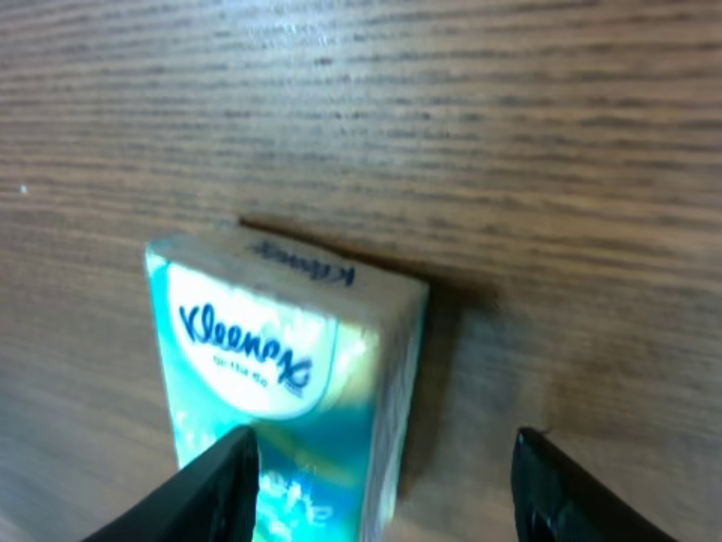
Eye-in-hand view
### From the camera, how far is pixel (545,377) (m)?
I'd say 0.094 metres.

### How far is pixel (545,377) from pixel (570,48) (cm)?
Estimated: 5.9 centimetres.

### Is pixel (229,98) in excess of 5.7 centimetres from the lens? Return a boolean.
true

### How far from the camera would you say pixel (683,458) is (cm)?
It's 8.7 centimetres away.

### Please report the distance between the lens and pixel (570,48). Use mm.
Close to 69 millimetres.

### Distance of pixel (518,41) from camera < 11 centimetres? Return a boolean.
true

